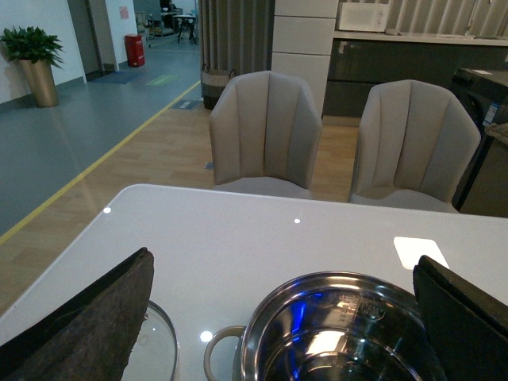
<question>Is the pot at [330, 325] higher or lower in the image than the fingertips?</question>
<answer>In the image, the pot at [330, 325] appears lower than the fingertips.</answer>
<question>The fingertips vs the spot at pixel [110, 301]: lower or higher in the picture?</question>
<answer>The fingertips are higher in the picture.</answer>
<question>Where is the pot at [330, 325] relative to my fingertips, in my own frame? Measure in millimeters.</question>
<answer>It's 87 mm to the right, 266 mm down and 181 mm forward.</answer>
